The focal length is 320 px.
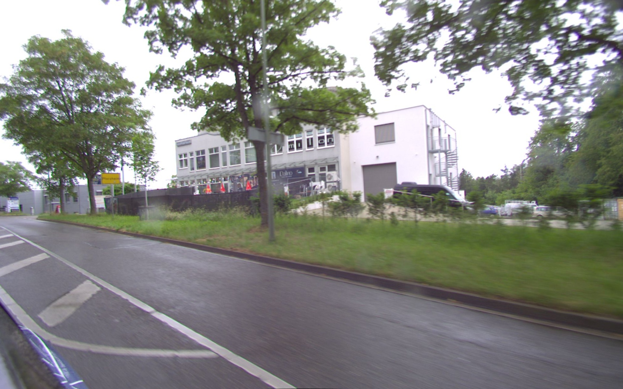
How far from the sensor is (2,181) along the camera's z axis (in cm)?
4966

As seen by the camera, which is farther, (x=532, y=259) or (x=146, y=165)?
(x=146, y=165)

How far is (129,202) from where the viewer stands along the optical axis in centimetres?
3161

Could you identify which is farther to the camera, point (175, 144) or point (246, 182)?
point (175, 144)

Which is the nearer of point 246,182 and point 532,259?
point 532,259

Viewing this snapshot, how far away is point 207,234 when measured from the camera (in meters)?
11.5

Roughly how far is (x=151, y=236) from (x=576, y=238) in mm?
13023

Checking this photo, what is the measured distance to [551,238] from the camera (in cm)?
704

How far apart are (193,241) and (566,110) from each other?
11.9 meters

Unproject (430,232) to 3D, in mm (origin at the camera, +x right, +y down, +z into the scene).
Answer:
(3490, 1080, 9105)

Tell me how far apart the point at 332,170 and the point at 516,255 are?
2483 centimetres

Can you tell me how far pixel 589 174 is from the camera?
52.0 metres

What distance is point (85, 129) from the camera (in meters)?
21.8

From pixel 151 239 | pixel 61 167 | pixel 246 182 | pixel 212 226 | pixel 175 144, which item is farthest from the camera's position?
pixel 175 144

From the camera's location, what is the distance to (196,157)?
41.6 metres

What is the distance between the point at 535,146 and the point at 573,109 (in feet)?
221

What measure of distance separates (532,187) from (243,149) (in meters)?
58.3

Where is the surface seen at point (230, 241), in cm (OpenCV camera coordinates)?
(-227, 140, 972)

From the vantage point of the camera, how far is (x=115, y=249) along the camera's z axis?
33.1 ft

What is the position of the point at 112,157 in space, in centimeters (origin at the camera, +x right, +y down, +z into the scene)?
(-1408, -255, 2341)

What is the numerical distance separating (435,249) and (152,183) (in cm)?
1686

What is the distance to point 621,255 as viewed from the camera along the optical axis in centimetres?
544

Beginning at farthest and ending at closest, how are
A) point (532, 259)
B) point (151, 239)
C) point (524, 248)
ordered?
point (151, 239) → point (524, 248) → point (532, 259)
